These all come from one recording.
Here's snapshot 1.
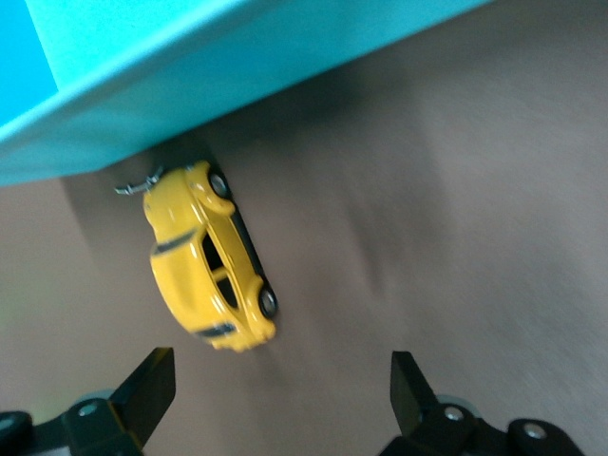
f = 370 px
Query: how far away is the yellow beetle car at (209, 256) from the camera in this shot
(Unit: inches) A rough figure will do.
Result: 7
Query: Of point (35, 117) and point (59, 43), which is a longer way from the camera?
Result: point (59, 43)
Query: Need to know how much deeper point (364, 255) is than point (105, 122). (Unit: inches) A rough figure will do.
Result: 2
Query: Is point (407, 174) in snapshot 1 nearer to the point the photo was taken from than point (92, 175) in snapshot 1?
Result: yes
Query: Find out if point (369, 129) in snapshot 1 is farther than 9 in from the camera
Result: no
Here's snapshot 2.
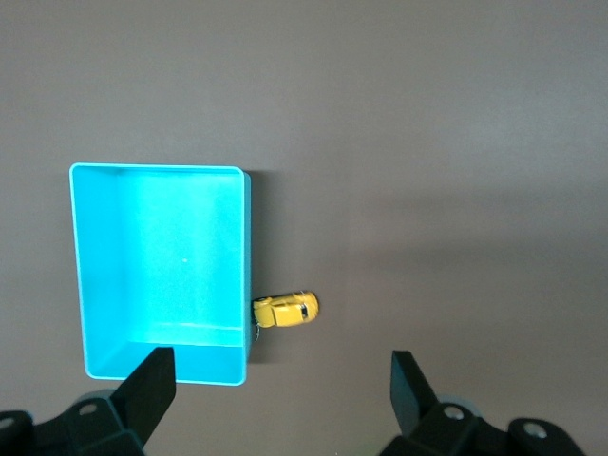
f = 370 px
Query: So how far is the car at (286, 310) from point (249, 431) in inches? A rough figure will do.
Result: 10
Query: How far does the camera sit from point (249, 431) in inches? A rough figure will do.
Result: 26
